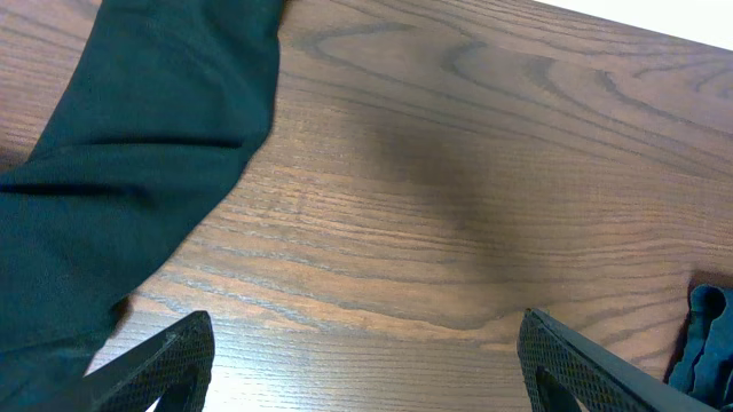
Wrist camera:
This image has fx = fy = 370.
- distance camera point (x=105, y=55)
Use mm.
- Somewhere near 301 mm.
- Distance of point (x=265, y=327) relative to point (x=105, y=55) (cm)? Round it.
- Looks like 26 cm.
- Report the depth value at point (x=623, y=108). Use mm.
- It's roughly 383 mm from the lens.
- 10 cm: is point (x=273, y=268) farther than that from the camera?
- yep
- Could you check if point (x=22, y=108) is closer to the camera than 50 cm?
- yep
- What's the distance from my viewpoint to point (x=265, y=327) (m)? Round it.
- The depth is 0.29 m.
